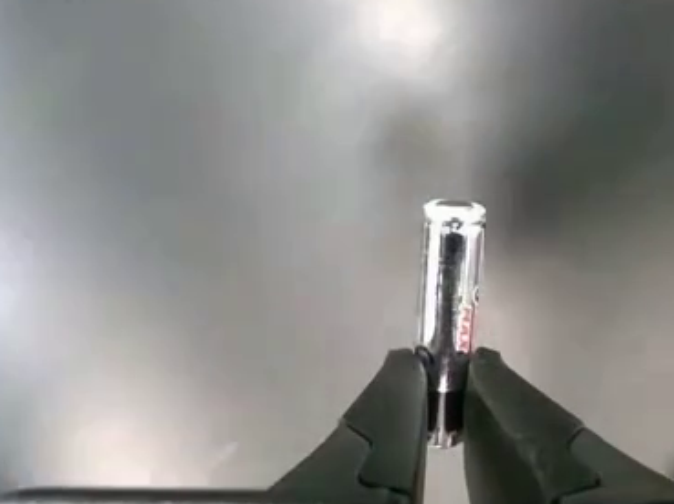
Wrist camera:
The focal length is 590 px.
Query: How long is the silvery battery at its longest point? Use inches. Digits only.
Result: 1.7
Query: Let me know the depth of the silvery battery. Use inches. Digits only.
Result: 4.0
